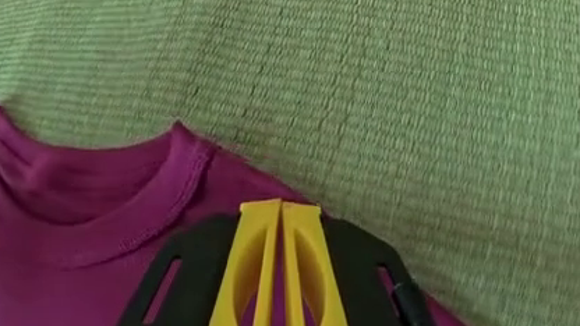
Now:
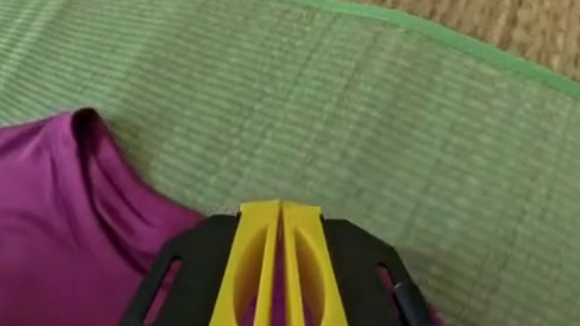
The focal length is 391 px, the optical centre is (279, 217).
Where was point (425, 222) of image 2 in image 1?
[260, 99]
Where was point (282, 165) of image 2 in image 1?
[135, 88]
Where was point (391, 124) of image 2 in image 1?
[224, 26]
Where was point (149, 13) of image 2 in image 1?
[36, 3]
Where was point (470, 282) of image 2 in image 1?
[311, 142]
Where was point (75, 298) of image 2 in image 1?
out of view
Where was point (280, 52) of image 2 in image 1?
out of view
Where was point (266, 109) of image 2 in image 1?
[123, 48]
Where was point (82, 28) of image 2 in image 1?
out of view
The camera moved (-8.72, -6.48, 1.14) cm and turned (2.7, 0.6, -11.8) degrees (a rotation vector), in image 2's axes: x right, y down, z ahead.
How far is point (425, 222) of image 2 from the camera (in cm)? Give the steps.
In image 1: (260, 99)
Lens distortion: too large to triangulate
Estimated depth ≈ 22.3 cm
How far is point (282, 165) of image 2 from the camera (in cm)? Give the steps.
In image 1: (135, 88)
Lens distortion: too large to triangulate
Estimated depth ≈ 25.1 cm
